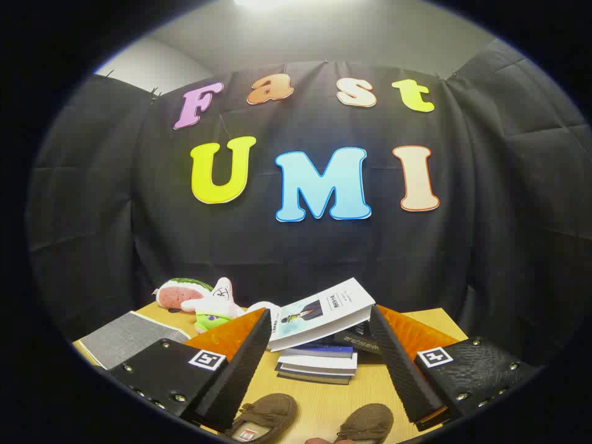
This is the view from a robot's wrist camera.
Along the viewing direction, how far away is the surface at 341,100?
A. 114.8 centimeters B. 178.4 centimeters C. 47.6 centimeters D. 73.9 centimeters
D. 73.9 centimeters
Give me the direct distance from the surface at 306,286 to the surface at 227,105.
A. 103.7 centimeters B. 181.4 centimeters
A. 103.7 centimeters
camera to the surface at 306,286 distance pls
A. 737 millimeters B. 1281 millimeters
A. 737 millimeters
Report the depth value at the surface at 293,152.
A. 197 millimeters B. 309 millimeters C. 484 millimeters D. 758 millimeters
D. 758 millimeters
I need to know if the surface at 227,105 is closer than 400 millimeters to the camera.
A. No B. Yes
A. No
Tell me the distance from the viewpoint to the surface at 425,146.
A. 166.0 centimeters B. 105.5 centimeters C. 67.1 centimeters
C. 67.1 centimeters
